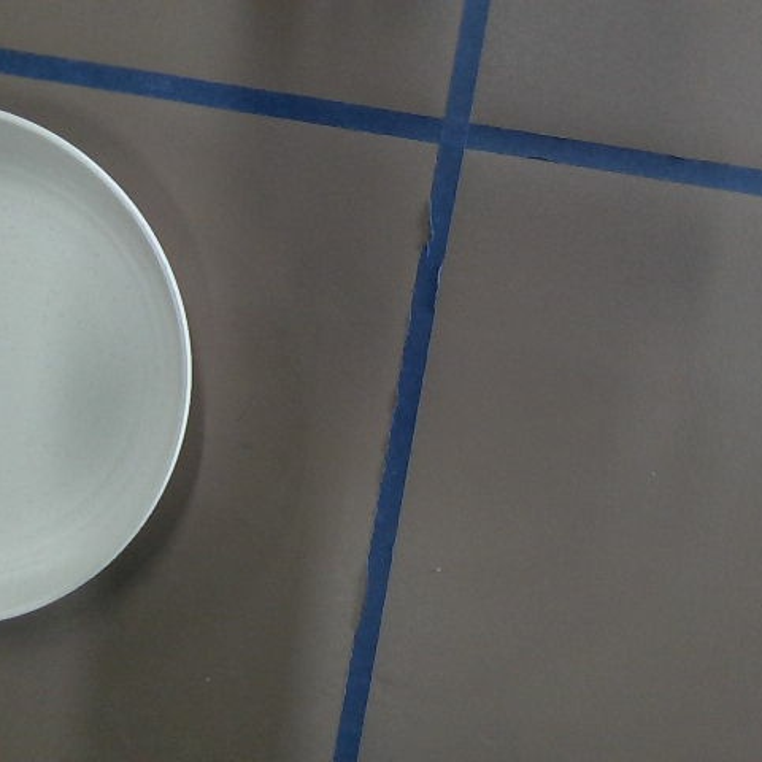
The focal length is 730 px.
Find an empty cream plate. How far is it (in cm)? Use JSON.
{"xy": [11, 365], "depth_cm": 30.5}
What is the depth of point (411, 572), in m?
0.308
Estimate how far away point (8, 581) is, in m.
0.303
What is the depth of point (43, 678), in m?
0.317
